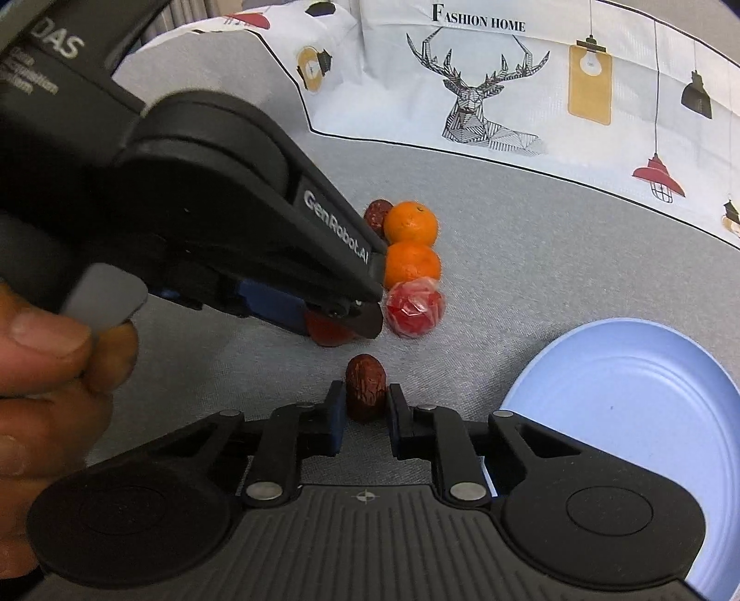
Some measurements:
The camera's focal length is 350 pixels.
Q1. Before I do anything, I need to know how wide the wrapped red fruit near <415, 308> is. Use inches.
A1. 1.3 in or so.

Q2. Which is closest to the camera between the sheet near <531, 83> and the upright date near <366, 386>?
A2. The upright date, I think.

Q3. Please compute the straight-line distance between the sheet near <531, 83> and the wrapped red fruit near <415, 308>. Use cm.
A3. Straight line: 36.9 cm.

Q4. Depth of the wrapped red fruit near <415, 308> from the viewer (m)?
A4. I'd estimate 0.178 m.

